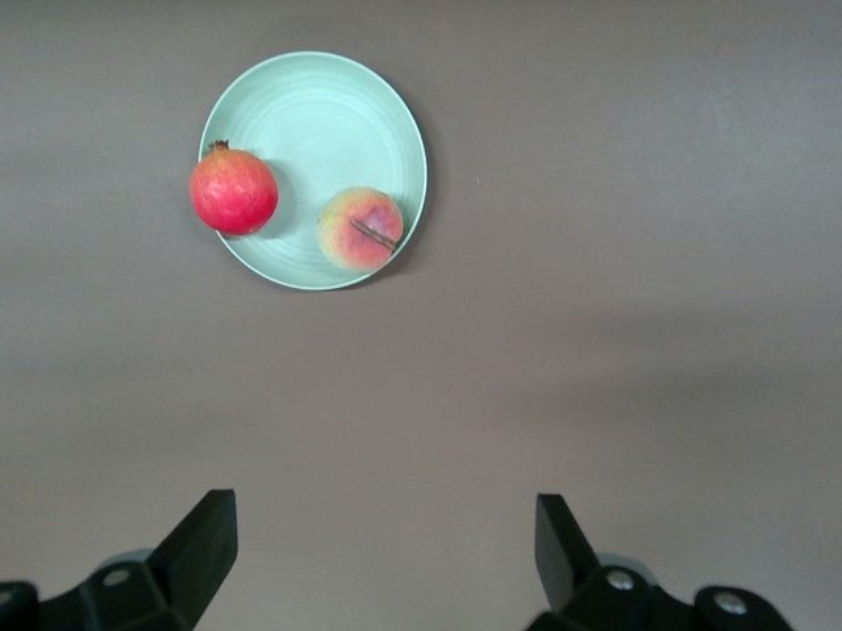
I need to move sideways to line up with the fruit at pixel (361,224), and the move is 4.5 cm to the left.
To reach the plate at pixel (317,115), the hand has to go left.
The along-axis distance from the fingertips to the fruit at pixel (361,224) works out to 32.6 cm.
The approach depth from the fingertips to the plate is about 37.5 cm.
According to the wrist camera, the plate sits relative to the claw's center line at 22.2 cm up.
In tool coordinates, the vertical delta from the gripper's pointing axis to the fruit at pixel (361,224) is 11.0 cm up.
